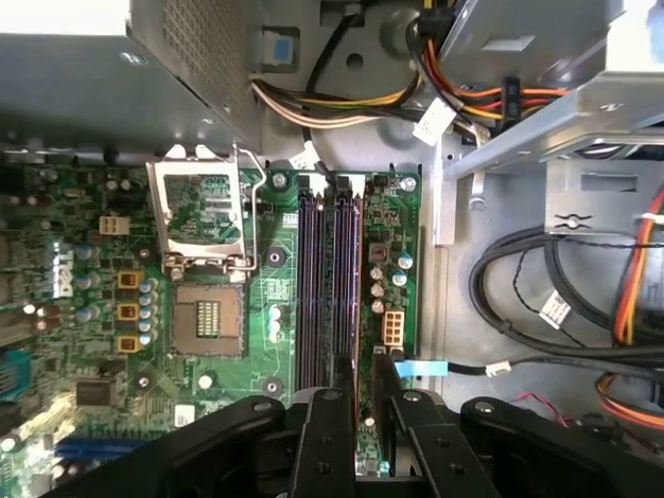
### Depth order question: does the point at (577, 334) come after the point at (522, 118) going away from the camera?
yes

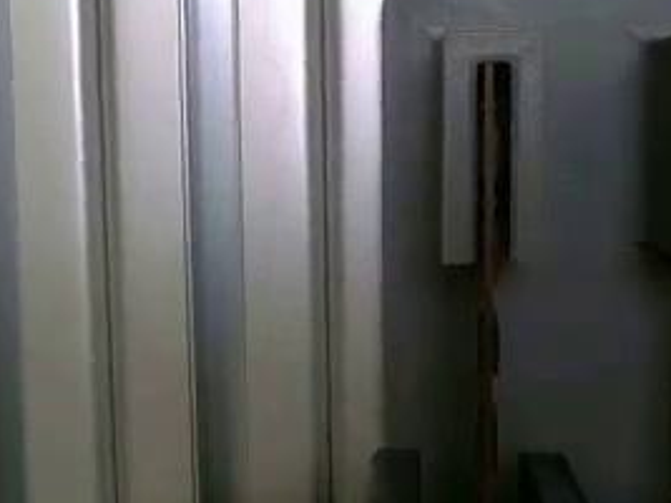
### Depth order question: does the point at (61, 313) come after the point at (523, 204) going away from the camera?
yes

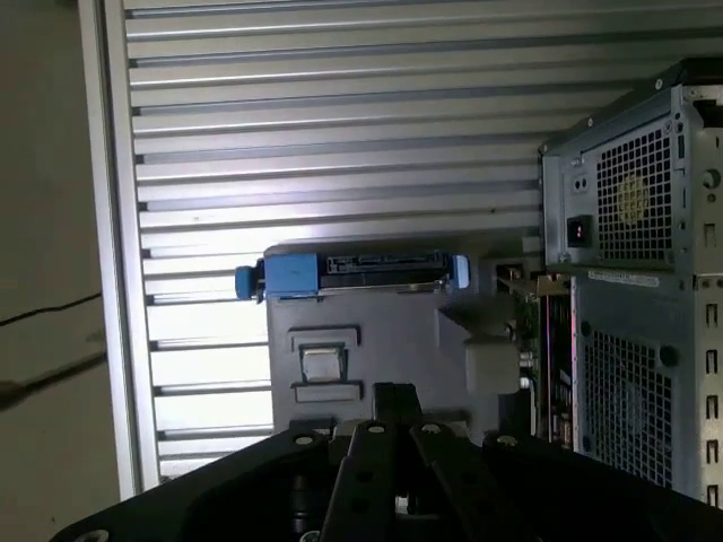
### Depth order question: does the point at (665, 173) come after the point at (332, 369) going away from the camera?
no

